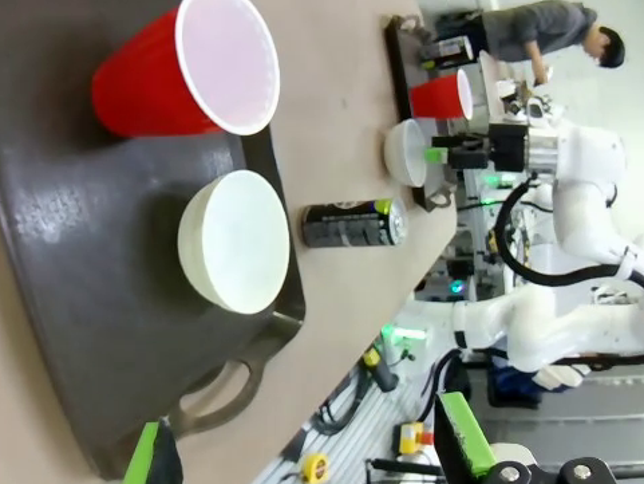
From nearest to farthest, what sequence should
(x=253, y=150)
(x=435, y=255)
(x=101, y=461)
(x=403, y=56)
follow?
(x=101, y=461) < (x=253, y=150) < (x=403, y=56) < (x=435, y=255)

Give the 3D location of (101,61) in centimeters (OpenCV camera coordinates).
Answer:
(-15.9, -13.1, 31.0)

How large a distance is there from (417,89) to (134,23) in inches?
26.69

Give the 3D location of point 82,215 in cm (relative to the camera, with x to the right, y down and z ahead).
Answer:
(-16.0, -1.7, 29.8)

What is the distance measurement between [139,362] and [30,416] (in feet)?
0.321

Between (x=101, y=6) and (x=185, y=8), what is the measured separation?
121mm

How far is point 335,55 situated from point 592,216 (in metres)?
0.467

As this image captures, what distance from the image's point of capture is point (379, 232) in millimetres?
504

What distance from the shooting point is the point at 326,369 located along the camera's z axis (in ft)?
1.944

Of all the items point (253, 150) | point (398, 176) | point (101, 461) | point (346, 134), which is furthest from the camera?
point (398, 176)

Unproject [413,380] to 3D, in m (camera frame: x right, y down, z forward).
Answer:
(0.249, 0.371, 1.263)

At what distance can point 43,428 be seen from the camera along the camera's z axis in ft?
0.850

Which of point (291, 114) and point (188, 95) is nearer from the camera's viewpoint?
point (188, 95)

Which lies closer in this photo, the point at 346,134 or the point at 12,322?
the point at 12,322

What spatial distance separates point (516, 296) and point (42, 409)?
1047 mm

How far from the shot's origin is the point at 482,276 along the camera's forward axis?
305.8 centimetres

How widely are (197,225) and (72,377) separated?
0.445 ft

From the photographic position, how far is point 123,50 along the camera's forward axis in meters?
0.272

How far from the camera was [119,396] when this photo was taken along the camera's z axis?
0.317 metres

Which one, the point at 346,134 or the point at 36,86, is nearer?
the point at 36,86

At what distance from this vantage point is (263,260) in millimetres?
399

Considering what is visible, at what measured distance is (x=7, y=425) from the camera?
9.32 inches

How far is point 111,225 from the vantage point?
319 millimetres
